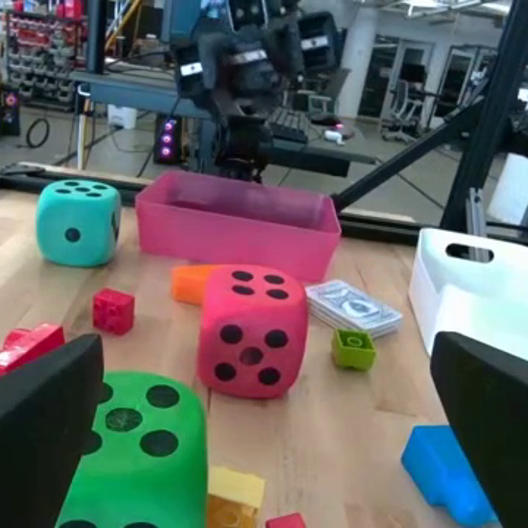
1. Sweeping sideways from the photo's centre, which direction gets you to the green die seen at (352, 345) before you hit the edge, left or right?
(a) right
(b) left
(a) right
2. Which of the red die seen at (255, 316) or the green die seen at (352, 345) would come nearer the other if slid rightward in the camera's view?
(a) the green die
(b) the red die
(b) the red die
